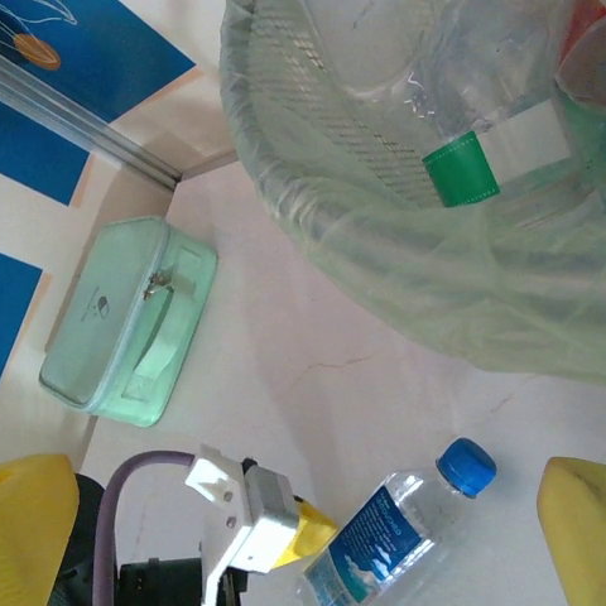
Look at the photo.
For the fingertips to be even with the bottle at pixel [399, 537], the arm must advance 130 millimeters.
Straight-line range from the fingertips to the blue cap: 234 millimeters.
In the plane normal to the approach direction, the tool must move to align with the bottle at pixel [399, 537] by 56 millimeters right and 183 millimeters down.
